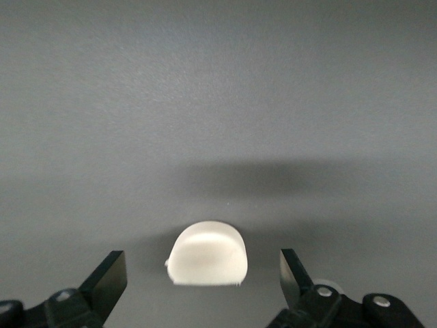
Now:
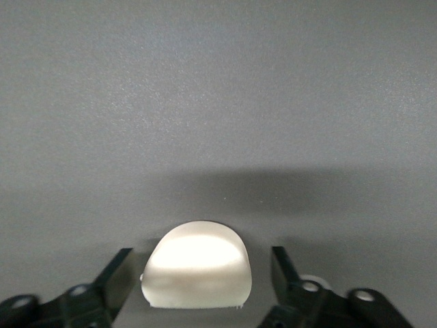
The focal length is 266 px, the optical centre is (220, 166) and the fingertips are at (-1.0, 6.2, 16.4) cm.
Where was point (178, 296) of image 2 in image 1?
[194, 277]
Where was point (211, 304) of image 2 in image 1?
[217, 282]
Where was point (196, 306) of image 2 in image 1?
[207, 284]
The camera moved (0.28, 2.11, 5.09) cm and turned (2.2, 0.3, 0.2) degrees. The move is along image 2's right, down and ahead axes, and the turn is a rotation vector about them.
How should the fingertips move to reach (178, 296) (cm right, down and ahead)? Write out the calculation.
Same point in image 1: (194, 277)
Lens distortion: small
Without the rotation = (194, 277) rotated by (-2.2, -0.3, -0.2) degrees = (193, 289)
Parallax in x = 193 - 178 = 15 px
Pixels from centre = 193 - 220 = -27 px
Depth = (focal length × move right - pixels from centre × move ahead) / parallax = (266 × 0.28 - (-27) × 5.09) / 15 = (74.48 - (-137.43)) / 15 = 211.91 / 15 = 14.1 cm
Right of the camera = (x - centre x) × depth / focal length = (178 - 220) × 14.1 / 266 = -2.2 cm
Down from the camera = (y - centre y) × depth / focal length = (296 - 166) × 14.1 / 266 = 6.9 cm
From the fingertips = (right, down, depth) - fingertips = (-2.2, 6.9, 14.1) - (-1.0, 6.2, 16.4) = (-1.2, 0.7, -2.3) cm
Is that point where the fingertips would close? yes
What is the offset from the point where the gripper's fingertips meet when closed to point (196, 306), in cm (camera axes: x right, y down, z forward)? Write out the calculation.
Same point in image 1: (207, 284)
Lens distortion: small
Without the rotation = (207, 284) rotated by (-2.2, -0.3, -0.2) degrees = (206, 297)
Parallax in x = 206 - 196 = 10 px
Pixels from centre = 206 - 220 = -14 px
Depth = (focal length × move right - pixels from centre × move ahead) / parallax = (266 × 0.28 - (-14) × 5.09) / 10 = (74.48 - (-71.26)) / 10 = 145.74 / 10 = 14.6 cm
Right of the camera = (x - centre x) × depth / focal length = (196 - 220) × 14.6 / 266 = -1.3 cm
Down from the camera = (y - centre y) × depth / focal length = (306 - 166) × 14.6 / 266 = 7.7 cm
From the fingertips = (right, down, depth) - fingertips = (-1.3, 7.7, 14.6) - (-1.0, 6.2, 16.4) = (-0.3, 1.5, -1.8) cm
Is that point where the fingertips would close? maybe
